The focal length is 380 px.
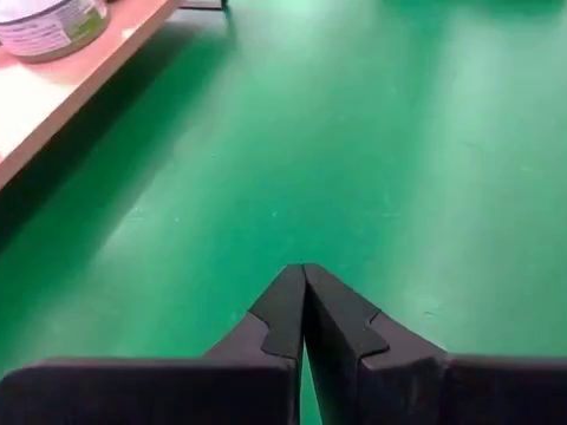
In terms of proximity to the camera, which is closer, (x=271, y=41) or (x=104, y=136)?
(x=104, y=136)

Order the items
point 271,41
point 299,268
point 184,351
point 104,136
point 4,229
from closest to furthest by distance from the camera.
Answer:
point 299,268
point 184,351
point 4,229
point 104,136
point 271,41

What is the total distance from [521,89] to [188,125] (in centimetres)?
22.2

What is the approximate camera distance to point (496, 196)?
201 millimetres

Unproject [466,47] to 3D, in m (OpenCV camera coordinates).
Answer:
(0.130, -0.117, 0.276)

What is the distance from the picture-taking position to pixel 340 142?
0.24 metres

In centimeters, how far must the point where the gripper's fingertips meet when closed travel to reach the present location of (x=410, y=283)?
9.1

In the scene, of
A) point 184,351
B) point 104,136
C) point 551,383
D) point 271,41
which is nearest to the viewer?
point 551,383

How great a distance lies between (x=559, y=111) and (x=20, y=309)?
33.0cm

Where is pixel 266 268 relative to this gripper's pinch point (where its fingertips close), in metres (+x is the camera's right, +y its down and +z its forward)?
(-0.015, 0.009, 0.089)

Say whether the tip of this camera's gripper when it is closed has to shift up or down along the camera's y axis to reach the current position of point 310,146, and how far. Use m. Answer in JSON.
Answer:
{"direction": "up", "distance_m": 0.061}

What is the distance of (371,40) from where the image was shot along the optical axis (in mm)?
300

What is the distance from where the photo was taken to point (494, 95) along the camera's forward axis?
0.800 feet

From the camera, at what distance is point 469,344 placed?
162 millimetres

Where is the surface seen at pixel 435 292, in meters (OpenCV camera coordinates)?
(0.070, 0.037, 0.177)

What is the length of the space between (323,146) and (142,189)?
0.12 m

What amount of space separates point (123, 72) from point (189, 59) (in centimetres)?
6.1

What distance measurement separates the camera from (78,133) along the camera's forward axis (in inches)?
11.51

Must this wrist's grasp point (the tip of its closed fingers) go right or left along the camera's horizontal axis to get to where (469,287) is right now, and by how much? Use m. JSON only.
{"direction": "right", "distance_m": 0.078}

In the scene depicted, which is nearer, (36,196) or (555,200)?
(555,200)

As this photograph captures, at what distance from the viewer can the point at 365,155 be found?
23.2 cm

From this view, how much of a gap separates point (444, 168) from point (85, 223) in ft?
0.72

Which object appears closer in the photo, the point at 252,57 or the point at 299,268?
the point at 299,268

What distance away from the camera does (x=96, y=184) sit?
25.6cm

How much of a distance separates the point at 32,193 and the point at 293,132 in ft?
0.61

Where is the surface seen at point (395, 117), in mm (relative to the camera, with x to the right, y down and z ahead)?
(71, -61, 247)

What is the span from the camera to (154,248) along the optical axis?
8.55 inches
